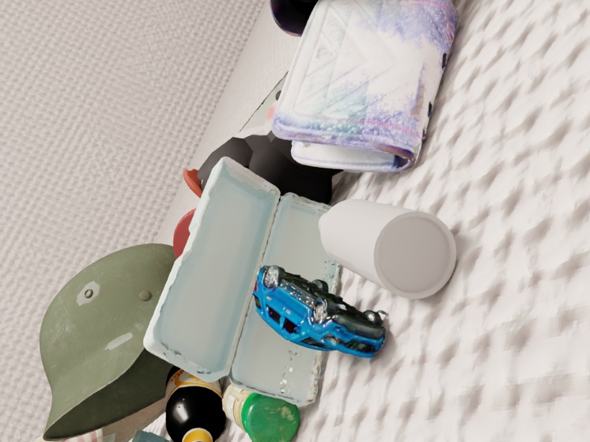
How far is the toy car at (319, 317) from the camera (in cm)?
50.5
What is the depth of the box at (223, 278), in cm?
59.2
